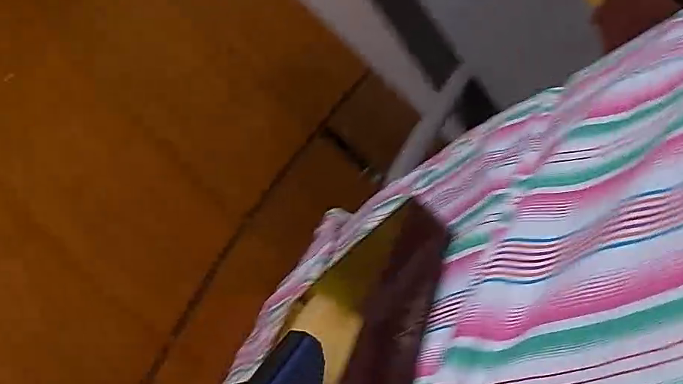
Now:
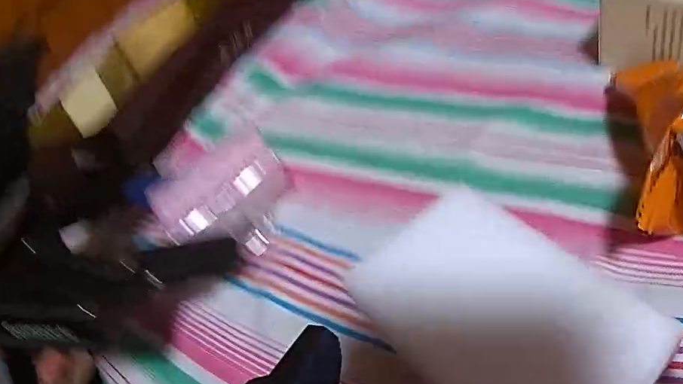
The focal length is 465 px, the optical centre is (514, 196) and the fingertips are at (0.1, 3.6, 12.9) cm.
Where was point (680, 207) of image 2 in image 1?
out of view
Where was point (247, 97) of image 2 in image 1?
[460, 380]
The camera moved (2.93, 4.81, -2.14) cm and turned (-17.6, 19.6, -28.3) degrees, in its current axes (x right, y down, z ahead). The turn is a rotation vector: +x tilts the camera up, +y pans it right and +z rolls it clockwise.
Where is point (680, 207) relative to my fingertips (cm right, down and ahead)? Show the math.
Match in image 1: out of view, so can't triangulate
Estimated depth ≈ 15.6 cm
Right of the camera ≈ 5.8 cm
Down from the camera ≈ 0.4 cm
From the fingertips = (right, down, depth) − fingertips = (5.8, 0.4, 15.6) − (0.1, 3.6, 12.9) = (5.7, -3.2, 2.7) cm
Between the fingers? no
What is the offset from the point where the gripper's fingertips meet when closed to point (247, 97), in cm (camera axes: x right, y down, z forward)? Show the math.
Match in image 1: (460, 380)
Lens distortion: too large to triangulate
Estimated depth ≈ 25.3 cm
Right of the camera ≈ -16.8 cm
Down from the camera ≈ -6.3 cm
From the fingertips = (right, down, depth) − fingertips = (-16.8, -6.3, 25.3) − (0.1, 3.6, 12.9) = (-16.9, -9.9, 12.4) cm
Between the fingers? no
